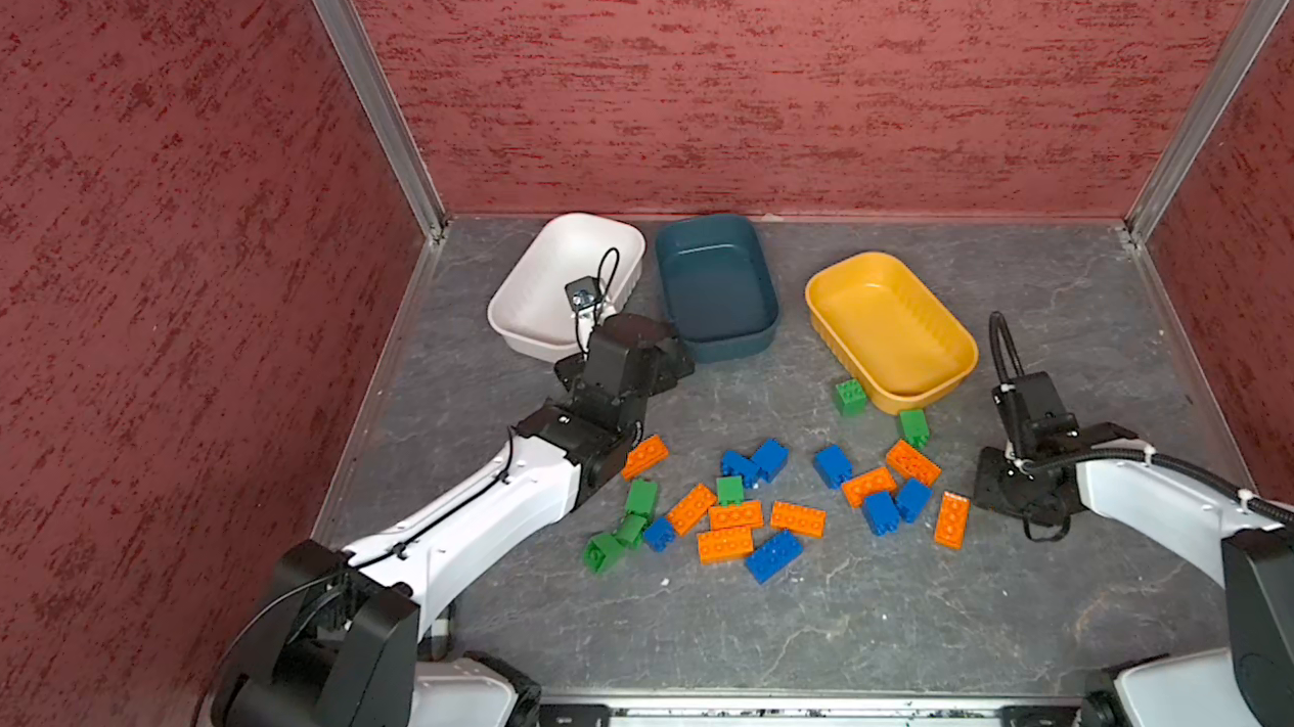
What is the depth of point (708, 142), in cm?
114.6
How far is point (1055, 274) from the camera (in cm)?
117.6
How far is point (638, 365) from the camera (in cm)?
66.8
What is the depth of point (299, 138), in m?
0.920
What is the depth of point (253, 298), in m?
0.835
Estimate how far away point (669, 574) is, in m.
0.877
